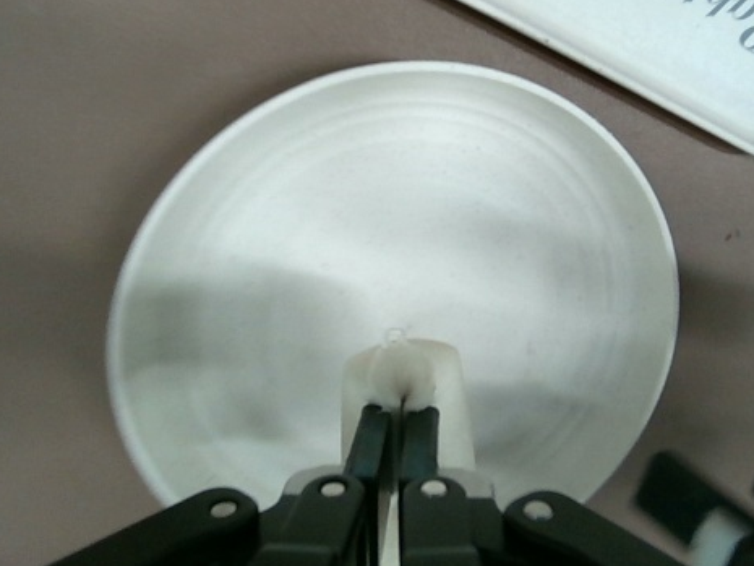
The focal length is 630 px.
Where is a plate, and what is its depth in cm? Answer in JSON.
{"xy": [435, 200], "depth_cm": 22.6}
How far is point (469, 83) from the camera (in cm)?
19.9
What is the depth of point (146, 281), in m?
0.197
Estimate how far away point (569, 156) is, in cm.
22.3
